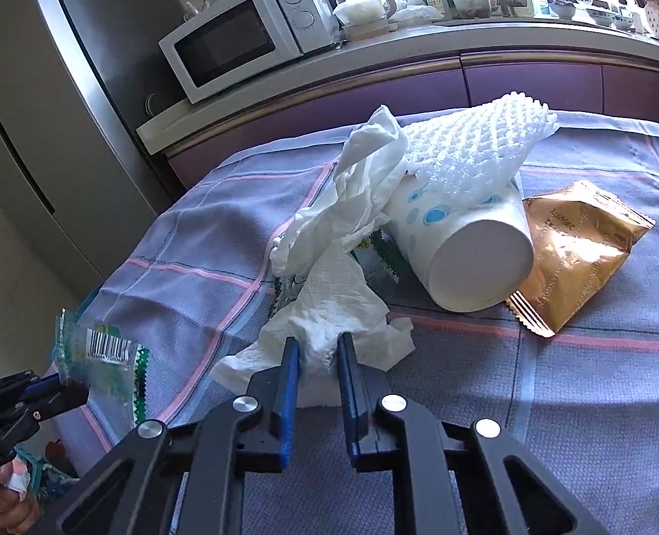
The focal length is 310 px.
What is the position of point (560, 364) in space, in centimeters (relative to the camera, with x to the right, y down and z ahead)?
(10.1, 4.1, 10.2)

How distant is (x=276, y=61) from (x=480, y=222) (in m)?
0.762

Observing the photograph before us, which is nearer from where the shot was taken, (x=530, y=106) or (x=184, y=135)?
(x=530, y=106)

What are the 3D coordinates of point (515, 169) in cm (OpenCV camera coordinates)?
(8.5, -4.5, 11.8)

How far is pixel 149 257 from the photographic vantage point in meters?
0.302

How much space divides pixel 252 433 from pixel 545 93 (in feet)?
2.267

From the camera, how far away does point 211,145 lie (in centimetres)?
64.5

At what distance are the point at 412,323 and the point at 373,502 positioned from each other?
8.6cm

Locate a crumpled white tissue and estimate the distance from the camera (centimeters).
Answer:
[324,325], 12.4 centimeters

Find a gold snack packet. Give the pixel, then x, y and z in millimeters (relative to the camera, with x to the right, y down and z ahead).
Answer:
(575, 249), at (129, -10, 124)

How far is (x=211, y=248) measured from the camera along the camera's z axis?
0.260 m

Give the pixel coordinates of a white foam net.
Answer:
(470,149)

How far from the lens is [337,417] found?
125 mm

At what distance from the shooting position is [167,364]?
0.582 feet

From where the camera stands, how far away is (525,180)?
7.46 inches

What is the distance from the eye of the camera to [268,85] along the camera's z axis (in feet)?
1.743

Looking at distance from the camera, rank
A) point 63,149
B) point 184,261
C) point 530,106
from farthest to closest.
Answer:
point 63,149, point 184,261, point 530,106

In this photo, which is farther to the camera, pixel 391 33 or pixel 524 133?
pixel 391 33

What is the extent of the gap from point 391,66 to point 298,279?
1.705ft

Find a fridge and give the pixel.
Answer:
[37, 74]

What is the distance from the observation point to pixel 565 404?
0.089 meters
